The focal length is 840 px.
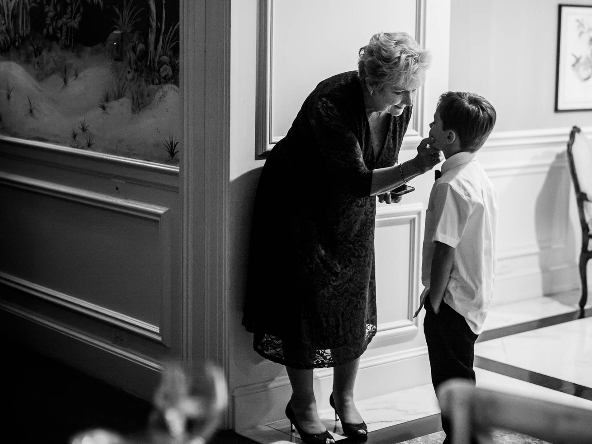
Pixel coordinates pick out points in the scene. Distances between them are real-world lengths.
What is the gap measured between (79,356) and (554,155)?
3424 millimetres

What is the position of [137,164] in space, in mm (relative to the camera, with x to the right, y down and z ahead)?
(-652, -236, 3439)

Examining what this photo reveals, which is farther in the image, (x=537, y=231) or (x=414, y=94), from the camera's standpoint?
(x=537, y=231)

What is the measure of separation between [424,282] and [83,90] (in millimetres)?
1903

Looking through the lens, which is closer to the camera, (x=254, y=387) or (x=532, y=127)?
(x=254, y=387)

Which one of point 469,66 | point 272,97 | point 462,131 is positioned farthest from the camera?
point 469,66

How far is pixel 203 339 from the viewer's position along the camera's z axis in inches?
127

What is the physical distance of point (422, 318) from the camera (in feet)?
12.1

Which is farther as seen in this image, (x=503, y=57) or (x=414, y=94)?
(x=503, y=57)

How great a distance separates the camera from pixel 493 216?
2.62 m

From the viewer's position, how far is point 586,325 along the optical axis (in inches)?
191

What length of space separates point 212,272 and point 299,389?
1.78ft

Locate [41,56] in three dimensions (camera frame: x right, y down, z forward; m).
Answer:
(-1.21, -0.79, 3.99)

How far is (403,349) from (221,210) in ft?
3.72

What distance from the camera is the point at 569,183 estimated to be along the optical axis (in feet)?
18.7

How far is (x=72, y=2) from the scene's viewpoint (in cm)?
376

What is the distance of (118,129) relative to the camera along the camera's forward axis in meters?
3.56

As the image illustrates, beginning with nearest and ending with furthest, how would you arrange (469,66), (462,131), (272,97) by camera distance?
1. (462,131)
2. (272,97)
3. (469,66)

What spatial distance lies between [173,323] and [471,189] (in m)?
1.42

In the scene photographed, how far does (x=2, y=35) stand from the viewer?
166 inches

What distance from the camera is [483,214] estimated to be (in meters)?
2.56

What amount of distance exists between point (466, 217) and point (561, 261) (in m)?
3.48

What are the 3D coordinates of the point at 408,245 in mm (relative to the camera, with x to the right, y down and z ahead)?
(489, 103, 3616)
